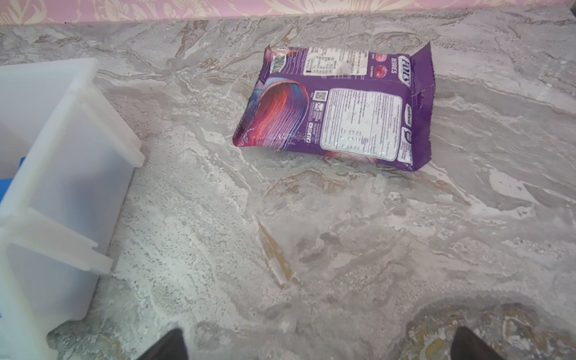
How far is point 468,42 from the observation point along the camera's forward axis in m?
0.290

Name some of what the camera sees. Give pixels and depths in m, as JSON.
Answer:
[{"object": "purple snack packet", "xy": [337, 108], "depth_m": 0.223}, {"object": "bin wall", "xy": [55, 212], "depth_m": 0.175}]

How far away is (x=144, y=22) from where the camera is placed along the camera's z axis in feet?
1.331

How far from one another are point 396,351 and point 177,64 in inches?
13.82

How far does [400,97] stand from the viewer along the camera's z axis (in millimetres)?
223

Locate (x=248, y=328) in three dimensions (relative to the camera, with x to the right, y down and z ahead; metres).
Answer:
(-0.024, 0.090, 0.174)

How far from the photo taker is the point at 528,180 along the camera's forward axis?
19.3 centimetres

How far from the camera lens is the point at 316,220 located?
20.6cm

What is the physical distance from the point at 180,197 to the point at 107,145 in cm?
6.1

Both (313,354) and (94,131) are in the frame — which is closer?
(313,354)

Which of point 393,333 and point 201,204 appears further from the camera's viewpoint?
point 201,204

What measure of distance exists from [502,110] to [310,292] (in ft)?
0.759

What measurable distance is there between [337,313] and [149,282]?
13.5 cm

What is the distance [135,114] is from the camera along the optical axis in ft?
0.993

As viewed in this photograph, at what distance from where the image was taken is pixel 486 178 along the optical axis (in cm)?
20.0

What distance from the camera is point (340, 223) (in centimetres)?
20.2

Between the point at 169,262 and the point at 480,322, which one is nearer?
the point at 480,322

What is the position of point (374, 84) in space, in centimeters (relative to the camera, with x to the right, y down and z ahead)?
(7.7, -7.8, 23.3)
